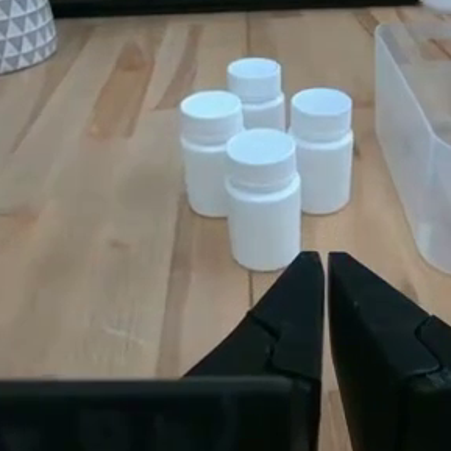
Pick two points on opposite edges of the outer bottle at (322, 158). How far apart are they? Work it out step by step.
Real size ≈ 7.5 cm
Opposite edges: (320, 89), (325, 212)
Apparent size = sqrt((325 - 320)^2 + (212 - 89)^2) = 123 px
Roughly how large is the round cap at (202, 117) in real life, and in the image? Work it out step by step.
Real size ≈ 3.4 cm
Opposite edges: (181, 117), (242, 117)
Apparent size = 242 - 181 = 61 px
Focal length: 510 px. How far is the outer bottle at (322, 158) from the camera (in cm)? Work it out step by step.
Depth = focal length * real size / apparent size = 510 * 7.5 / 123 = 31.1 cm
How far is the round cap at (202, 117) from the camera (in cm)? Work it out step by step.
Depth = focal length * real size / apparent size = 510 * 3.4 / 61 = 28.4 cm
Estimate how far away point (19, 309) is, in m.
0.261
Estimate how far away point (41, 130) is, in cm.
42.0
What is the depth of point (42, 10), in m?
0.536
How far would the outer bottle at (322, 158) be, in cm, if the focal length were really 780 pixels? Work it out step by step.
Depth = focal length * real size / apparent size = 780 * 7.5 / 123 = 47.6 cm
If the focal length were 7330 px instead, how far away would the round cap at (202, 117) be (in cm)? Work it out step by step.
Depth = focal length * real size / apparent size = 7330 * 3.4 / 61 = 408.6 cm
